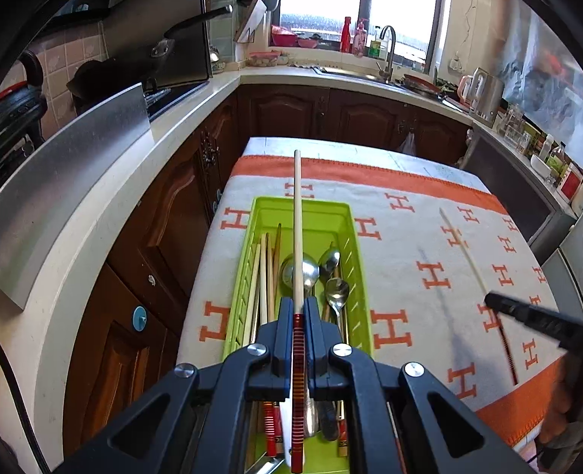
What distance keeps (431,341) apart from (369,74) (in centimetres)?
146.7

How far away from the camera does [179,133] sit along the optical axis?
33.4cm

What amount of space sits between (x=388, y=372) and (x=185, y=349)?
19.5 centimetres

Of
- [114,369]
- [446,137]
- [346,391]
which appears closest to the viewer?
[346,391]

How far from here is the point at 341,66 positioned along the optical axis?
3.606ft

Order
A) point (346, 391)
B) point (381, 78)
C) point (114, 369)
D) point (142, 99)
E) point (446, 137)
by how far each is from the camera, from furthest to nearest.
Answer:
point (381, 78), point (446, 137), point (142, 99), point (114, 369), point (346, 391)

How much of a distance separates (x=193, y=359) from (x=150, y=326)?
0.548 ft

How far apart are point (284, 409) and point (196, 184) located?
490mm

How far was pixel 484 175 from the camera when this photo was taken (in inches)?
29.70

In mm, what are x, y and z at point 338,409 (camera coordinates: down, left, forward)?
(141, -38, 149)

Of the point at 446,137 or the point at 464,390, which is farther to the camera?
the point at 446,137

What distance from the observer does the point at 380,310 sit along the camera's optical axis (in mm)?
234

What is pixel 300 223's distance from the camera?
16.2cm

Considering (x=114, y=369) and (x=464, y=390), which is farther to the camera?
(x=114, y=369)

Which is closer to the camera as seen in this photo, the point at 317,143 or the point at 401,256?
the point at 401,256

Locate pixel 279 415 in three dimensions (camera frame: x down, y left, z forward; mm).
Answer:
(135, 10, 139)

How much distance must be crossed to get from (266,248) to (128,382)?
277mm

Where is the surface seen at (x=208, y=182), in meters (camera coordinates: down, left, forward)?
(-0.147, 0.219, 0.578)

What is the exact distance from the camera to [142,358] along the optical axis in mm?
264

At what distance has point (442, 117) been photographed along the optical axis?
0.797 meters

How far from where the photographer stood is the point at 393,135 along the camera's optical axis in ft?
2.946

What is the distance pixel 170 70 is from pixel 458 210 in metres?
0.961

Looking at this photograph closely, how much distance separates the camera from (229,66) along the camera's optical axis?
809 mm
